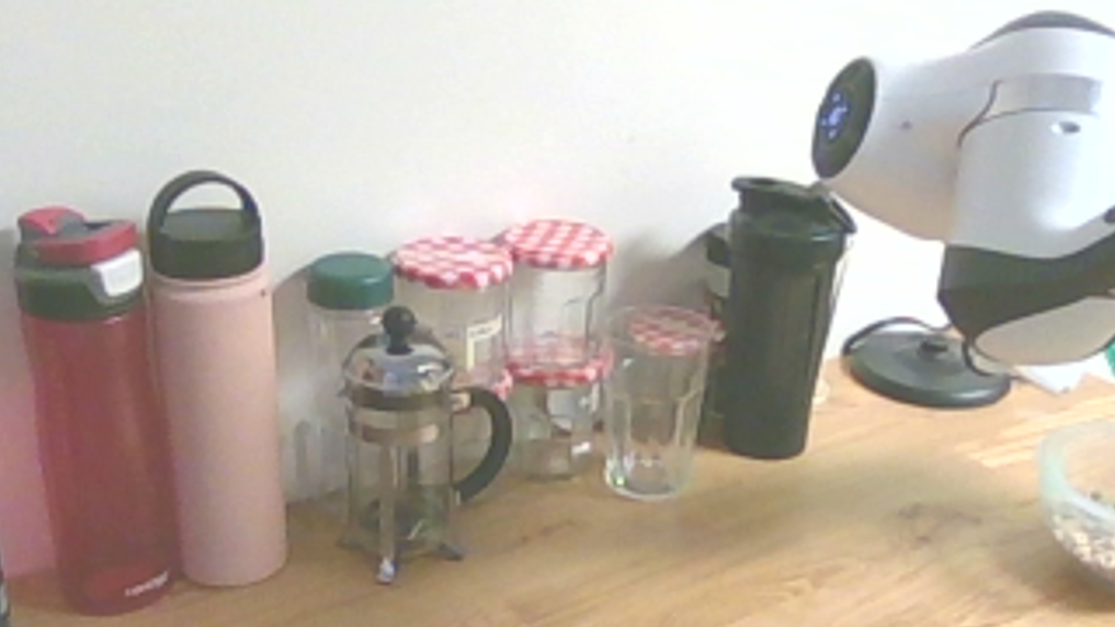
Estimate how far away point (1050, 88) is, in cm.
67.5
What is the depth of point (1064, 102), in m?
0.672
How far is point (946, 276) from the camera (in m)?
0.697
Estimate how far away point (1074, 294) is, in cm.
63.6
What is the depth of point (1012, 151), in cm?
67.8
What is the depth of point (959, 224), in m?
0.696
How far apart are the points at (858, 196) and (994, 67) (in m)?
0.100
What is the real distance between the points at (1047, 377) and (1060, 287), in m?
0.250
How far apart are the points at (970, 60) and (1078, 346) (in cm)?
16.0
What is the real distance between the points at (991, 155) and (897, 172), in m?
0.063
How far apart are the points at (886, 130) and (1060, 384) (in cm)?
25.1
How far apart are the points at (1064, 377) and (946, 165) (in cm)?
21.0
